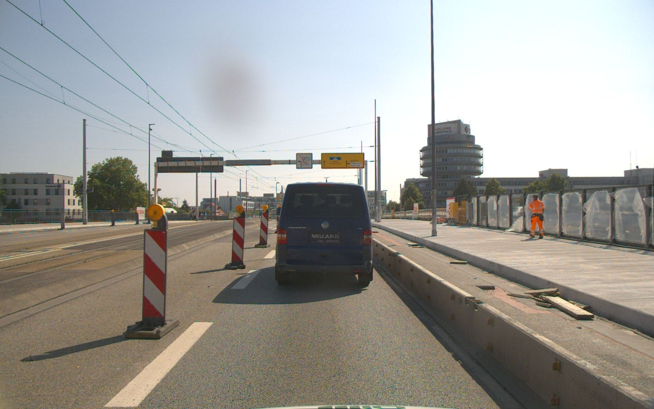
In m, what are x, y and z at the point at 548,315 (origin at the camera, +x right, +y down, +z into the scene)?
(3.15, 1.59, 8.01)

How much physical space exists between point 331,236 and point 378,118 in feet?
146

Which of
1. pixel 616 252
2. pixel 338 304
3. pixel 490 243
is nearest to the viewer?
pixel 338 304

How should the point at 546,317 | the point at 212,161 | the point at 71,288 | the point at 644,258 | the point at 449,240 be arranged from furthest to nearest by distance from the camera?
1. the point at 212,161
2. the point at 449,240
3. the point at 644,258
4. the point at 71,288
5. the point at 546,317

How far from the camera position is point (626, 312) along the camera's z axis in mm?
8018

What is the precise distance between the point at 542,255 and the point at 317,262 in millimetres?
7868

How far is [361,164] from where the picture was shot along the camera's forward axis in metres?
74.2

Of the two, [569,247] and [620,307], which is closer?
[620,307]

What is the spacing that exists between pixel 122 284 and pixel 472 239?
604 inches

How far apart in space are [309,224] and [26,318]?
4588 mm

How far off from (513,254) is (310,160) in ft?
196

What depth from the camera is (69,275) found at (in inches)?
404

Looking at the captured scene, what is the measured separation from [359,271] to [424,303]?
4.86 ft

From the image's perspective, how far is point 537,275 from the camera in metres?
11.4

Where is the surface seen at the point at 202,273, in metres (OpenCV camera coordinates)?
(-2.91, 1.55, 12.33)

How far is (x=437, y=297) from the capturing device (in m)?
7.97

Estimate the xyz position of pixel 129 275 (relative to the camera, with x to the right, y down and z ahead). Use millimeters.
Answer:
(-4261, 1493, 11580)

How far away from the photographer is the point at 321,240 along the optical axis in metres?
9.77

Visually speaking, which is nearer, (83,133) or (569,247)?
(569,247)

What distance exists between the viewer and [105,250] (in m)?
16.2

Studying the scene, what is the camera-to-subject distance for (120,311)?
7754 millimetres

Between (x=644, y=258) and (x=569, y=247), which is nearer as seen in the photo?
(x=644, y=258)

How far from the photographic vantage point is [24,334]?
21.2ft
